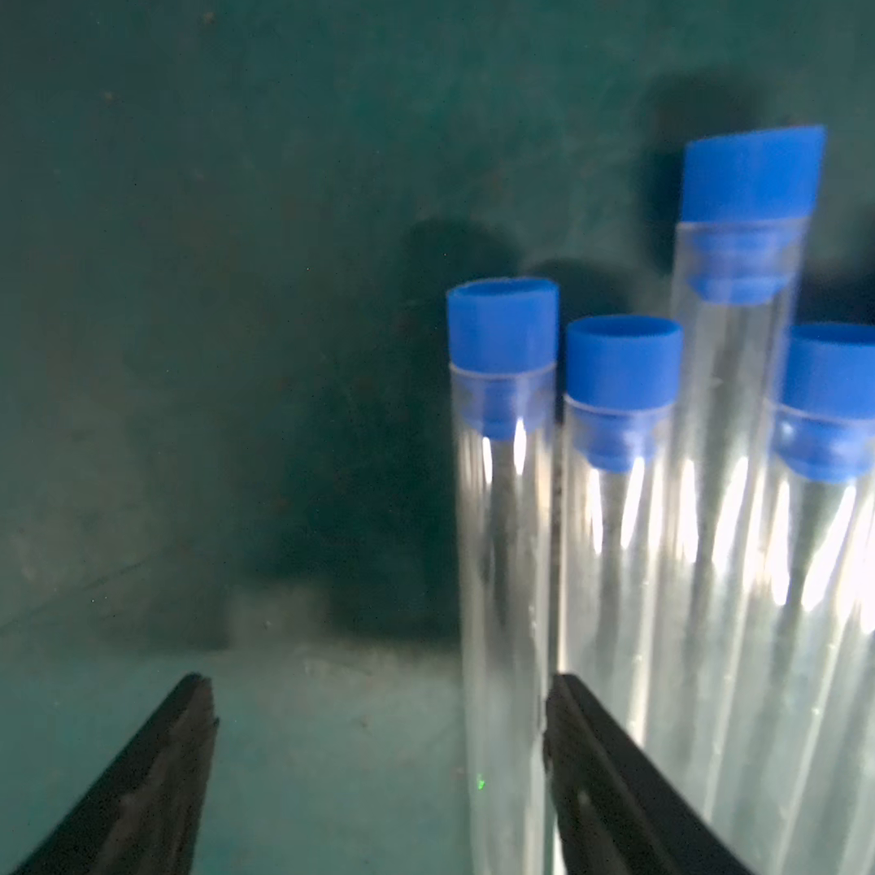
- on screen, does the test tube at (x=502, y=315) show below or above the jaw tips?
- The test tube at (x=502, y=315) appears above the jaw tips in the shot.
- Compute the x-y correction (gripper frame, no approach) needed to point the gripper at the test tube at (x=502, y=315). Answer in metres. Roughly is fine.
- It's 0.02 metres to the right and 0.07 metres up in the gripper's frame.
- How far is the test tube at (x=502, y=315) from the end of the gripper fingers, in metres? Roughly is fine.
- About 0.07 metres straight-line.
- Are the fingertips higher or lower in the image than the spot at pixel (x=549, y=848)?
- In the image, the fingertips appear higher than the spot at pixel (x=549, y=848).
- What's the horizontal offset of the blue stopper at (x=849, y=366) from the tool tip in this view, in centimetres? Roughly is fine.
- Close to 6 centimetres to the right.
